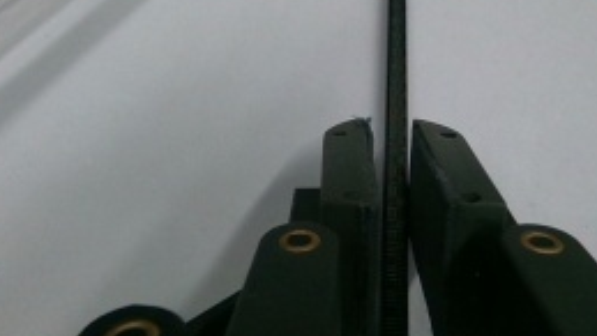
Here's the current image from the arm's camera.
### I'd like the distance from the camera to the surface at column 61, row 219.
11.2 cm

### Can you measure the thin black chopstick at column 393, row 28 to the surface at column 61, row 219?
9.1 cm

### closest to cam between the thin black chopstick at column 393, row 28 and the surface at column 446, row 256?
the surface at column 446, row 256

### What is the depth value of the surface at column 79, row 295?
10.6 cm

